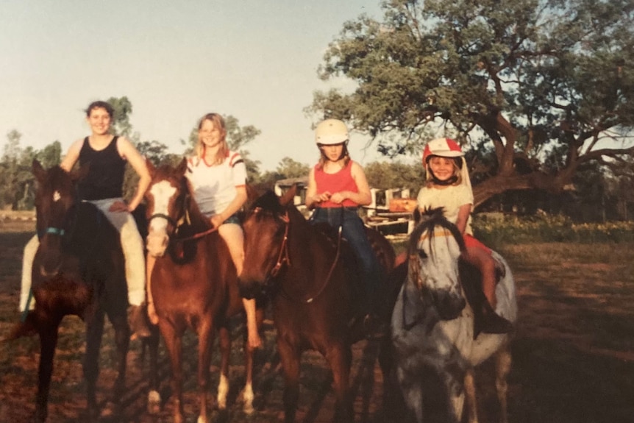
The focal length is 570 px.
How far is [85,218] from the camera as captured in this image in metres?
4.63

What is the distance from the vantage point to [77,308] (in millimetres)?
4906

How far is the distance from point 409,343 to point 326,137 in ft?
6.02

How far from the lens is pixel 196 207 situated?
4.77 m

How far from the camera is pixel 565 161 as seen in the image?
8.70 meters

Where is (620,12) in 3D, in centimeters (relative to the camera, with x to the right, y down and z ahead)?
(396, -259, 748)

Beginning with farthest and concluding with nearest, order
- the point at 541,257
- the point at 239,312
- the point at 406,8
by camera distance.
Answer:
the point at 541,257 → the point at 406,8 → the point at 239,312

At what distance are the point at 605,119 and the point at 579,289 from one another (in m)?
3.04

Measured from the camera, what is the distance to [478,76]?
27.3 ft

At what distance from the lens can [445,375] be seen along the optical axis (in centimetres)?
387

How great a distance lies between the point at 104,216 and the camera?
5.00 m

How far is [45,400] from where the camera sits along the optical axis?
4.83m

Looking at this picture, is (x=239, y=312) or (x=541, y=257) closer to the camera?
(x=239, y=312)

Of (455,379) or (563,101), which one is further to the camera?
(563,101)

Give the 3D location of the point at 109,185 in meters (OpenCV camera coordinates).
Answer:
(-1.87, -0.23, 5.17)

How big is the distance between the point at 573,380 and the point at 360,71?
14.8 feet

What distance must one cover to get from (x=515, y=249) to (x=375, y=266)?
5.05 meters

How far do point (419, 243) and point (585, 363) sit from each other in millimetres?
3841

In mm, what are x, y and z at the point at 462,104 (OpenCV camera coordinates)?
(2040, -1498, 8055)

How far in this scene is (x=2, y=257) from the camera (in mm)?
7043

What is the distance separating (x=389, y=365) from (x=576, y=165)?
5069 millimetres

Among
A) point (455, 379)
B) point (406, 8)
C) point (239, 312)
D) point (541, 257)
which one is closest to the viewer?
point (455, 379)

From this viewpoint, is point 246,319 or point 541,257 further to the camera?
point 541,257
